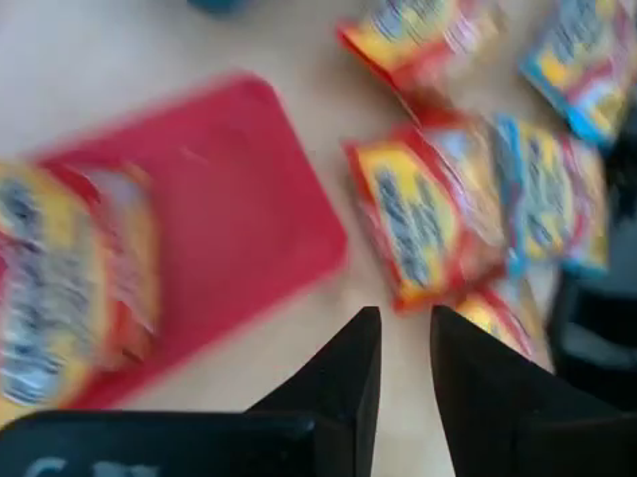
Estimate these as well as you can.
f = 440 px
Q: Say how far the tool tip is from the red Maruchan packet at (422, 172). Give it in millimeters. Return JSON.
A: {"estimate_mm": 218}
